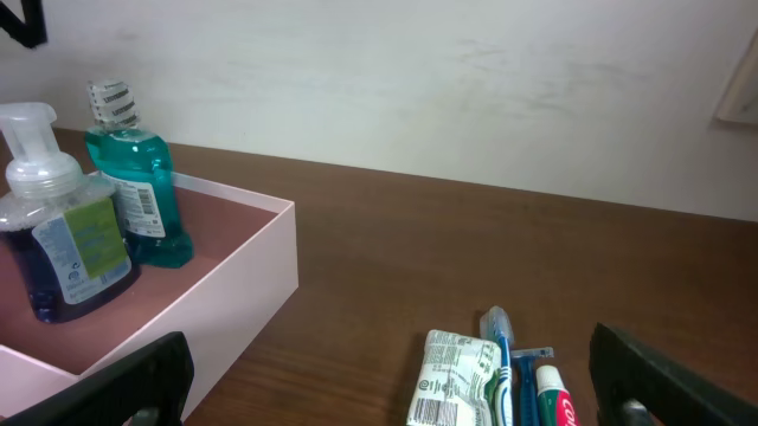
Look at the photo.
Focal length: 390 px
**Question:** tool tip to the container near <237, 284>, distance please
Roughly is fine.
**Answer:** approximately 20 cm

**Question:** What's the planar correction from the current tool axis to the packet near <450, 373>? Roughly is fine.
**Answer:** 5 cm to the right, 13 cm down

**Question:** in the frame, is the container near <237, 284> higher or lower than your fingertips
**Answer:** higher

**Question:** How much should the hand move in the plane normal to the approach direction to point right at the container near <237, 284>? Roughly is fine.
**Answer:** 10 cm to the left, 8 cm down

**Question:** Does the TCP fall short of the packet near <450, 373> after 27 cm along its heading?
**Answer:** no

